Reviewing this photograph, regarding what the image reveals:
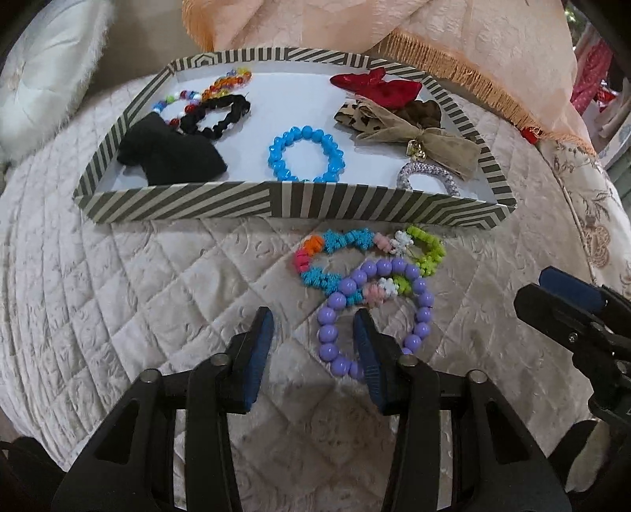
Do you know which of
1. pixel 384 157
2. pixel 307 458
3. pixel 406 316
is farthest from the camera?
pixel 384 157

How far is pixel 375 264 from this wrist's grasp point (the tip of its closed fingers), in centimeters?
4.7

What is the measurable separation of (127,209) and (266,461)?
6.54 inches

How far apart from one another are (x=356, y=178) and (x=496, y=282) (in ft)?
0.44

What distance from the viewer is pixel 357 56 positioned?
21.3cm

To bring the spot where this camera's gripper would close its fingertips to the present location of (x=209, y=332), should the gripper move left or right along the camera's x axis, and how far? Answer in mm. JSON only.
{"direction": "left", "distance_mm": 53}

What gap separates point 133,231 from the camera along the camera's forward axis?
134mm

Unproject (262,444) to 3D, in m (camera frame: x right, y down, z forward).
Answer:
(-0.024, 0.091, 0.091)

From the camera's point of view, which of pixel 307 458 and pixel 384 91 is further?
pixel 384 91

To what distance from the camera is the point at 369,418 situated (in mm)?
102

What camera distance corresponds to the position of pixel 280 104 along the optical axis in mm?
198

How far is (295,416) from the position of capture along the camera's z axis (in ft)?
0.33

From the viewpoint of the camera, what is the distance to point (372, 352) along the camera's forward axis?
0.286ft

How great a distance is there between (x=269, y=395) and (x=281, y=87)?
0.27m

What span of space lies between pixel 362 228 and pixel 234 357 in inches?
4.19

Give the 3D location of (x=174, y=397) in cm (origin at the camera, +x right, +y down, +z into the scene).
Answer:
(-4.7, 4.7, 6.3)

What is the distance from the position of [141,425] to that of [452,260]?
0.18 metres

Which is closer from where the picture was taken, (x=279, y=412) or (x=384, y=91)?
(x=279, y=412)

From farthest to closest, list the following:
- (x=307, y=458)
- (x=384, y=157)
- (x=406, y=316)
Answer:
(x=384, y=157)
(x=406, y=316)
(x=307, y=458)

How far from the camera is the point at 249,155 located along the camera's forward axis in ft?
0.54

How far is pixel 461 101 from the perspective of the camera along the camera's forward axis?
10.94 inches

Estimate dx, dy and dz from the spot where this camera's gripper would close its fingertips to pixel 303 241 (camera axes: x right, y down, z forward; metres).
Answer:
(-0.005, -0.045, 0.013)

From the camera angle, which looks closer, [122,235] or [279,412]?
[279,412]

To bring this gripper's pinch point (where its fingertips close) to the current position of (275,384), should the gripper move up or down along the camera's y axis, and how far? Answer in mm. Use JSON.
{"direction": "down", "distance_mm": 27}

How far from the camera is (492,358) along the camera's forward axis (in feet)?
0.39

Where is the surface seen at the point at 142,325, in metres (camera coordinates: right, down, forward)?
(-0.097, 0.038, 0.110)

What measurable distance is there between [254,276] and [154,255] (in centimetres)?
6.9
